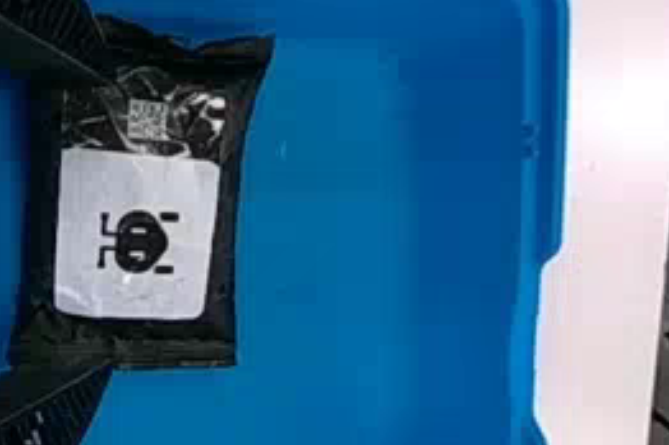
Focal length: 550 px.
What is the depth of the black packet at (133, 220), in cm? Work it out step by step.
Real size ~ 12.2 cm
Opposite edges: (116, 364), (156, 36)
Apparent size = sqrt((156 - 116)**2 + (364 - 36)**2) = 330 px
Depth = focal length * real size / apparent size = 550 * 12.2 / 330 = 20.3 cm
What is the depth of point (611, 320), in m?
0.365
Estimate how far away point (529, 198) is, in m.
0.229
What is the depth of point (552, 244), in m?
0.229
